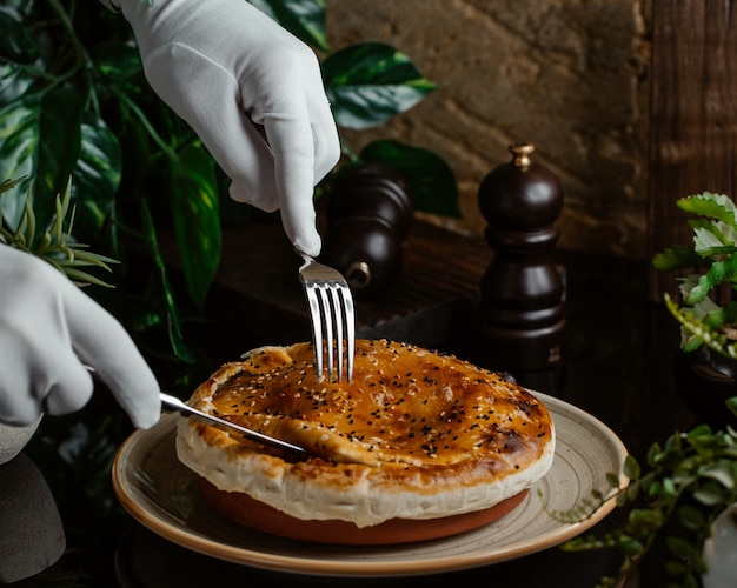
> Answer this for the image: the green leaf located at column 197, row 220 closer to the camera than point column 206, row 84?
No.
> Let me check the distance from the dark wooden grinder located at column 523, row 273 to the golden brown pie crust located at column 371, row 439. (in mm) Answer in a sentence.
The Euclidean distance from the dark wooden grinder located at column 523, row 273 to the golden brown pie crust located at column 371, row 439 measures 327 millimeters.
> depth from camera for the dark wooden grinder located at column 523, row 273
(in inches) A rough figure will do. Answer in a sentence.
In camera coordinates, the dark wooden grinder located at column 523, row 273 has a depth of 44 inches.
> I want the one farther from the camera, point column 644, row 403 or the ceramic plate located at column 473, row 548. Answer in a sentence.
Depth comparison of point column 644, row 403 and the ceramic plate located at column 473, row 548: the farther is point column 644, row 403.
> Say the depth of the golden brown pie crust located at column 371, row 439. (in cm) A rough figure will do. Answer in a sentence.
Relative to the camera, the golden brown pie crust located at column 371, row 439 sits at a depth of 81 centimeters.
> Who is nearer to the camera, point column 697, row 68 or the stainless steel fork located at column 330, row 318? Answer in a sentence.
Looking at point column 697, row 68 and the stainless steel fork located at column 330, row 318, what sits nearer the lens is the stainless steel fork located at column 330, row 318.
